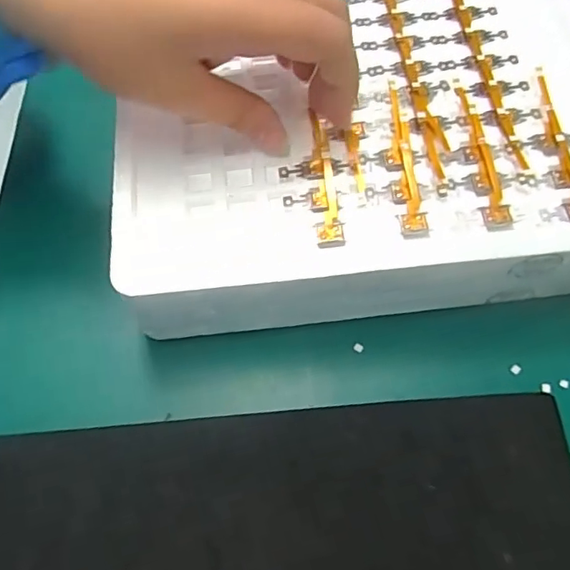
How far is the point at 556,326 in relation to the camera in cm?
25.0

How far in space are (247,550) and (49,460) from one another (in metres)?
0.088

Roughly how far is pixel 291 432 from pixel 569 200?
15.0cm

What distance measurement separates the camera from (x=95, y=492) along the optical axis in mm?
215

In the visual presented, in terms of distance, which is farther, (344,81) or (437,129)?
(437,129)

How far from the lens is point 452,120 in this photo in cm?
24.5

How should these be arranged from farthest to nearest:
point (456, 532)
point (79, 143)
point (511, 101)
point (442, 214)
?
1. point (79, 143)
2. point (511, 101)
3. point (442, 214)
4. point (456, 532)

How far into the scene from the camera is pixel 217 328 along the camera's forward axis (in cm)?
24.1

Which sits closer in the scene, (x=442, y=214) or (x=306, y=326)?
(x=442, y=214)

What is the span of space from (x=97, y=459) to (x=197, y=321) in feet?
0.224

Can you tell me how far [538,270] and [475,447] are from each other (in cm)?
7.6

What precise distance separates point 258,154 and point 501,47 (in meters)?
0.131

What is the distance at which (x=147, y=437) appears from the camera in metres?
0.224

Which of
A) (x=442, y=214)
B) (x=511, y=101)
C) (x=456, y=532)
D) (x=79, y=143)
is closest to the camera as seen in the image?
(x=456, y=532)

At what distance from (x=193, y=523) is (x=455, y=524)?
0.326 feet

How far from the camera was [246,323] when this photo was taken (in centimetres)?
24.0

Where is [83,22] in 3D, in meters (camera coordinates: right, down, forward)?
(-0.068, -0.089, 0.184)

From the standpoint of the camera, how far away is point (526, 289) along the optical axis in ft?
0.783

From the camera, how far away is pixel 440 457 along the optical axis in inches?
8.55

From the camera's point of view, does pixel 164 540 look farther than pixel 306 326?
No

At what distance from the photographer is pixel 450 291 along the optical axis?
229mm

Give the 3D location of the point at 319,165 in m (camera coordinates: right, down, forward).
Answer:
(0.015, -0.052, 0.235)

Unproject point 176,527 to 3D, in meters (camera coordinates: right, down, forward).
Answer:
(-0.042, 0.093, 0.208)
